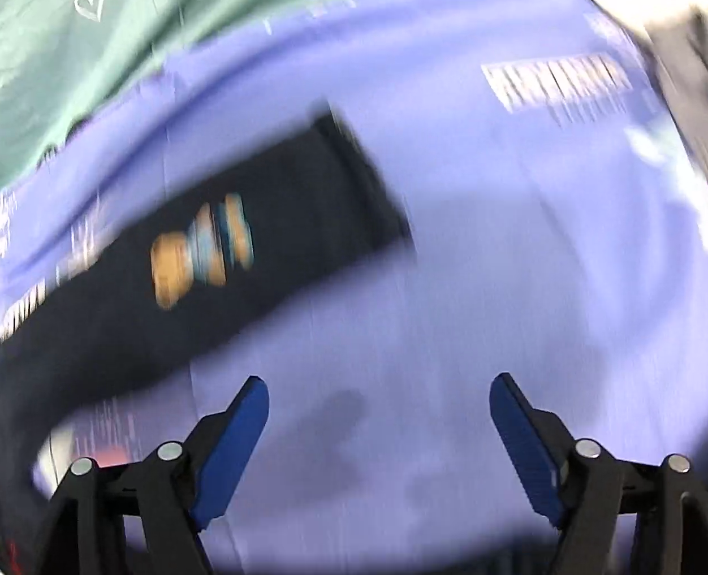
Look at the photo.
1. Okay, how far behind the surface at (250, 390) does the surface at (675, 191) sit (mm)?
66 mm behind.
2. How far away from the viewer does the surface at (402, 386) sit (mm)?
Maybe 165 mm.
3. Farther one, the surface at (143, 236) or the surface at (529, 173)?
It's the surface at (143, 236).
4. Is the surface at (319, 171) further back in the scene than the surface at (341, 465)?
yes
